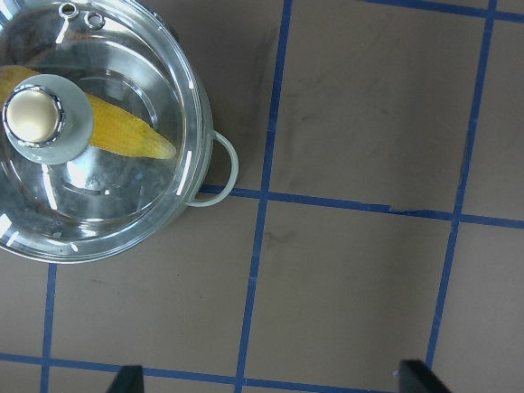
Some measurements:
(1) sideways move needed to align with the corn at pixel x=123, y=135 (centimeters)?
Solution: Left: 12.2 centimeters.
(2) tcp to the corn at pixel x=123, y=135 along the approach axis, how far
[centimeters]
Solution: 25.2 centimeters.
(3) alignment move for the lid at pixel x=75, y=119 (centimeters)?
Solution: Left: 13.7 centimeters / up: 11.8 centimeters.
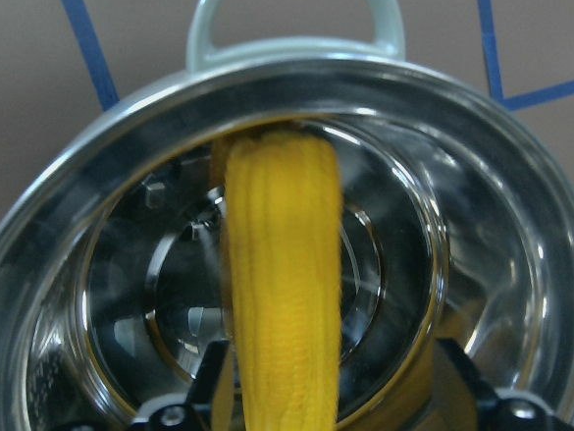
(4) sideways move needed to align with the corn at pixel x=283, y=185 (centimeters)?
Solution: Left: 1.7 centimeters.
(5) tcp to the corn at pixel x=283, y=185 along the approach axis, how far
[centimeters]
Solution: 2.6 centimeters.
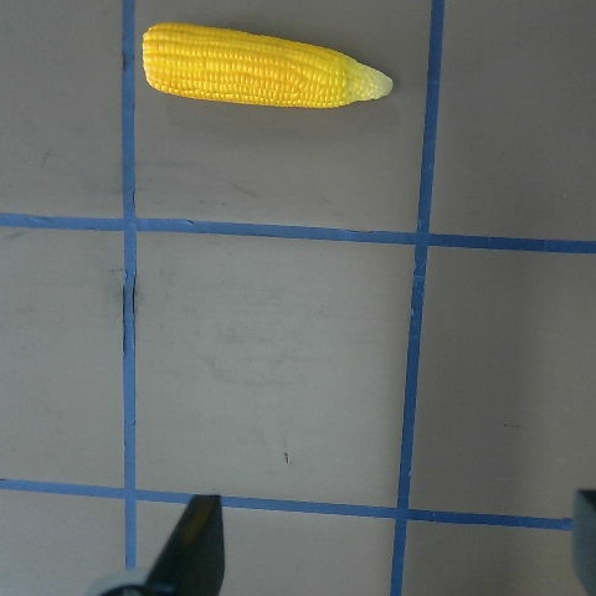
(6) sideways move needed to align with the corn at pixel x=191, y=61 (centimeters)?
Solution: Left: 12.5 centimeters.
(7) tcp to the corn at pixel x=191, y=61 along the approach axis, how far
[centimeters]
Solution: 27.3 centimeters.
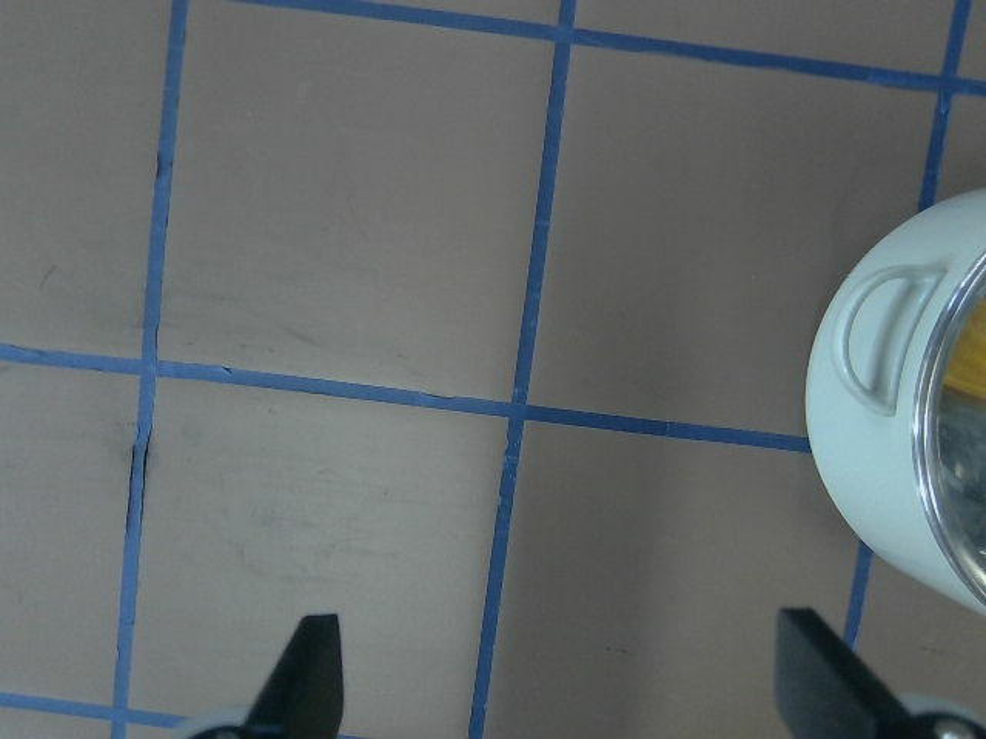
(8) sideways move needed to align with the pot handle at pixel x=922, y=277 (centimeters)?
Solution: Right: 19.8 centimeters.
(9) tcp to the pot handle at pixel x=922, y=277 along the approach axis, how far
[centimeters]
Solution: 20.1 centimeters.
